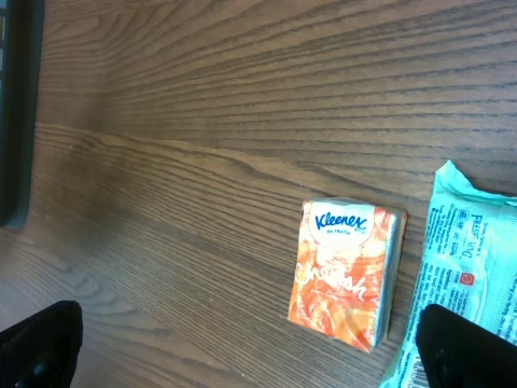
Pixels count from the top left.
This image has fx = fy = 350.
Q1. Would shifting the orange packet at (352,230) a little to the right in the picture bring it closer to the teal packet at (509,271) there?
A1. Yes

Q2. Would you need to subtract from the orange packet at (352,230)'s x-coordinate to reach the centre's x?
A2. Yes

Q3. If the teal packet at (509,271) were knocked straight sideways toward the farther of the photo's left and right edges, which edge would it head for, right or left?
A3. Left

